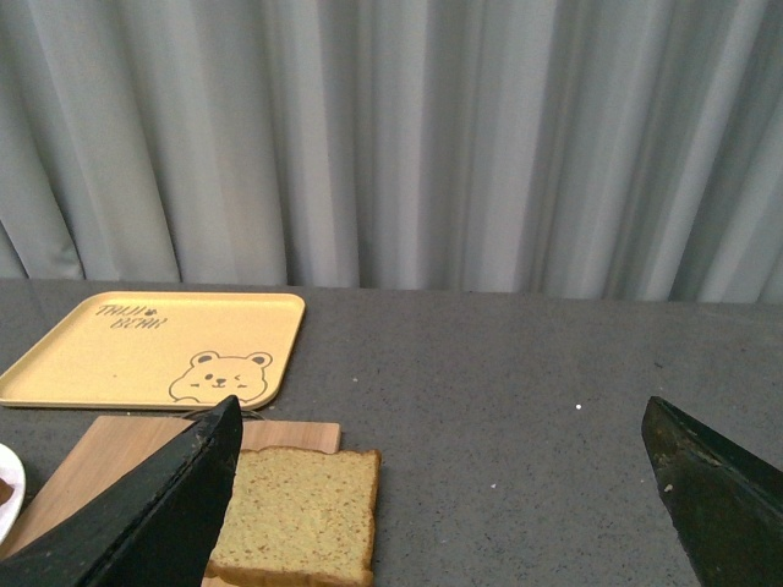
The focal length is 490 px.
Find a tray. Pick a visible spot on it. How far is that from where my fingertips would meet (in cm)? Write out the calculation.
Where the fingertips would meet: pixel (430, 408), depth ≈ 10.0 cm
Tray: pixel (131, 349), depth ≈ 59.7 cm
Ahead = object depth - fingertip depth = 59.7 - 10.0 = 49.7 cm
Right of the fingertips ≈ -32.9 cm
Down from the fingertips ≈ 3.9 cm
Straight-line distance = sqrt(ahead^2 + right^2 + down^2) = sqrt(49.7^2 + (-32.9)^2 + 3.9^2) = 59.7 cm
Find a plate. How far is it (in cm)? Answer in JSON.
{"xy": [12, 471], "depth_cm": 40.2}
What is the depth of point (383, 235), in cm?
72.6
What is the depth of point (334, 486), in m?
0.387
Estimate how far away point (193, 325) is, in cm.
64.3
